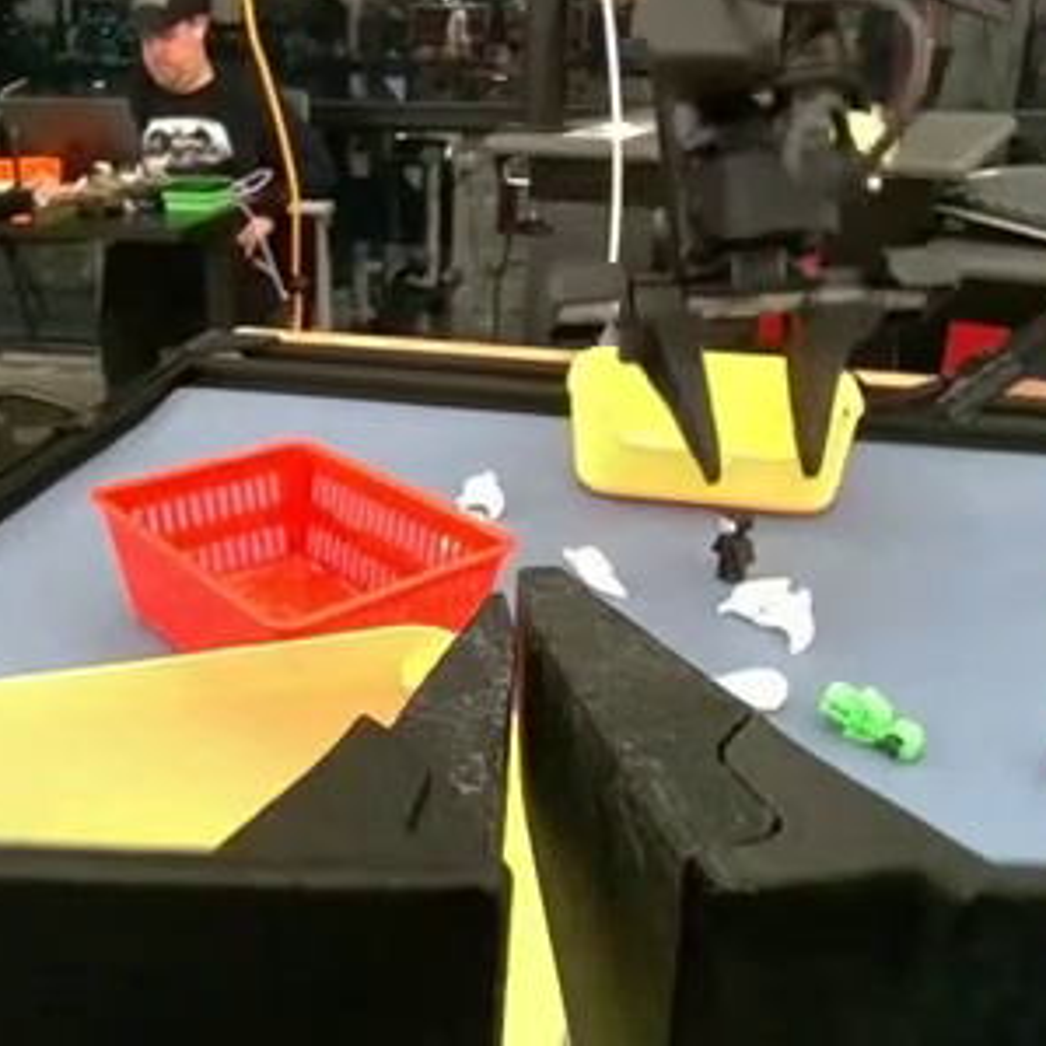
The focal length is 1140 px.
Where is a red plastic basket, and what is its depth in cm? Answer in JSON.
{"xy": [292, 543], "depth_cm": 54.4}
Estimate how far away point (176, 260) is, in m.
2.471
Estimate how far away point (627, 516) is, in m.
0.602
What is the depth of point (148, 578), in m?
0.461
